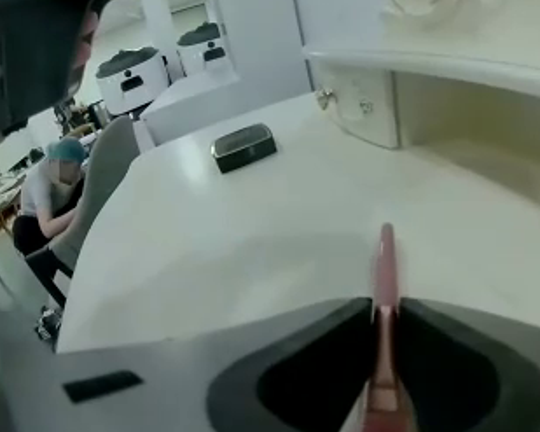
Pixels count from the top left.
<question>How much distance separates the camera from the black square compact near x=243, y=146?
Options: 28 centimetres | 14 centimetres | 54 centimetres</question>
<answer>28 centimetres</answer>
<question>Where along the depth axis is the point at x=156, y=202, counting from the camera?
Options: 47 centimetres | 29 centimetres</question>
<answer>29 centimetres</answer>
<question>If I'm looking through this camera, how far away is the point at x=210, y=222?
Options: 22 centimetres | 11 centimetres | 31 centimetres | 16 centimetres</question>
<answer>22 centimetres</answer>
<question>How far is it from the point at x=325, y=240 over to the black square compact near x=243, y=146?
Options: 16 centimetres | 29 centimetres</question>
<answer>16 centimetres</answer>
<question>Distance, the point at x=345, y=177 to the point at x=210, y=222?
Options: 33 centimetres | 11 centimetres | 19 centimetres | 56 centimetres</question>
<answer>11 centimetres</answer>
